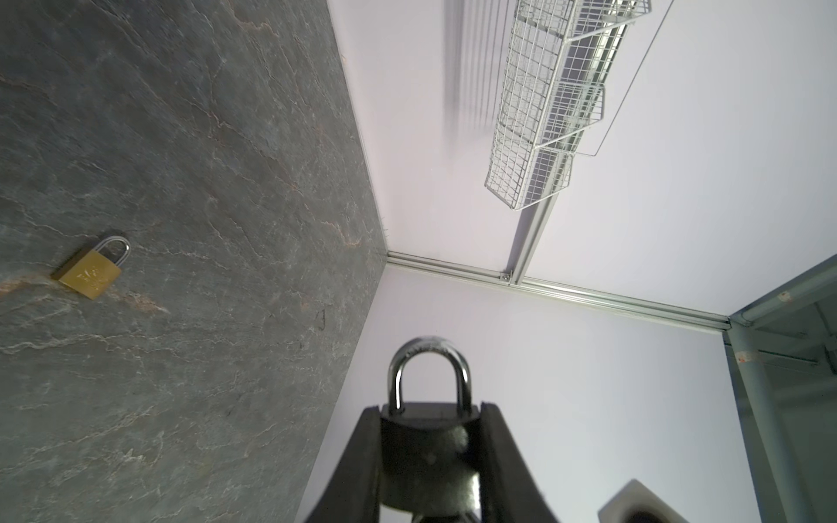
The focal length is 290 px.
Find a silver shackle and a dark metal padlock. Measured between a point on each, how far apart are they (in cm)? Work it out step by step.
Silver shackle: pixel (428, 344), depth ≈ 9.0 cm
Dark metal padlock: pixel (428, 433), depth ≈ 7.6 cm
Gap in the image plane ≈ 1.8 cm
Depth gap = 9.0 − 7.6 = 1.4 cm
Total distance = √(gap in the image plane² + depth gap²) = √(1.8² + 1.4²) = 2.3 cm
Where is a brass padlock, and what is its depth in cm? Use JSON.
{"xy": [88, 273], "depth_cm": 19.6}
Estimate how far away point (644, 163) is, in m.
0.497
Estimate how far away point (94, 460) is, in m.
0.225
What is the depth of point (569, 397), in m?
0.730
